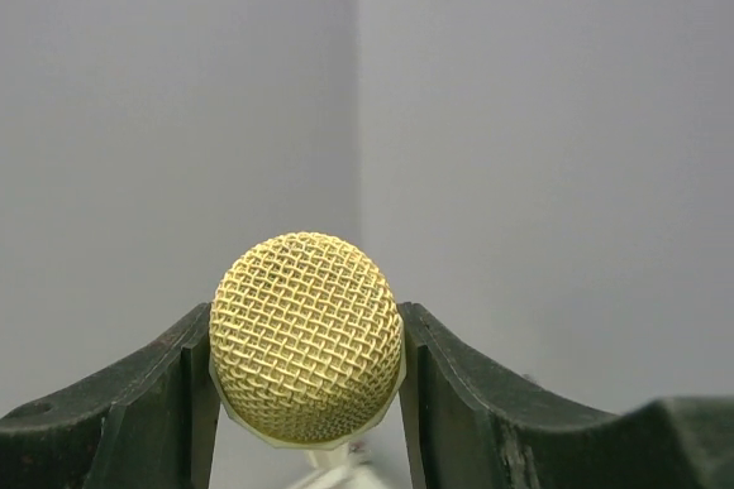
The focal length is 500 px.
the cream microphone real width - 1.9 inches
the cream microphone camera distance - 4.5 inches
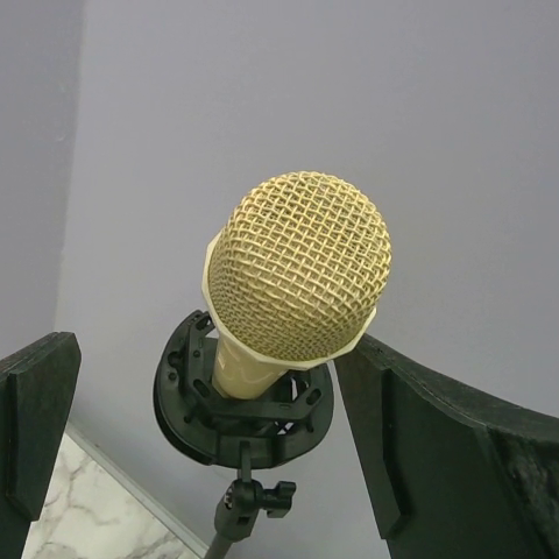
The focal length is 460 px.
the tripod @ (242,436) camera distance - 10.0 inches
